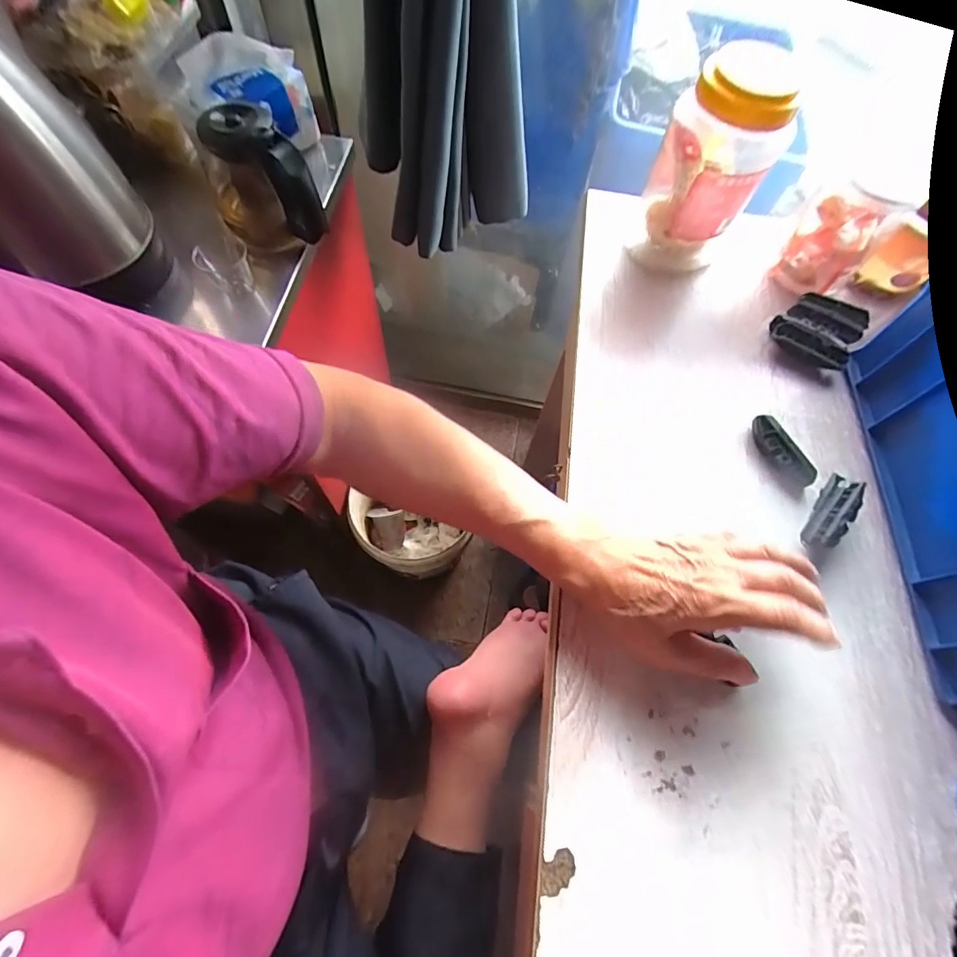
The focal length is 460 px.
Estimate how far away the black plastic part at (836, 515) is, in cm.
37.5
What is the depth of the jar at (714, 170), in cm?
43.5
